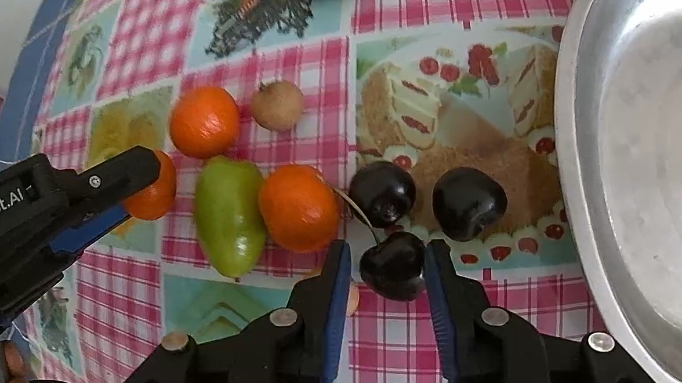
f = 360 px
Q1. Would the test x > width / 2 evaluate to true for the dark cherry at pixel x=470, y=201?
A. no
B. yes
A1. B

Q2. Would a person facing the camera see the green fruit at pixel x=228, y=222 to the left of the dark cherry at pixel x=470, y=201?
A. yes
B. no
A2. B

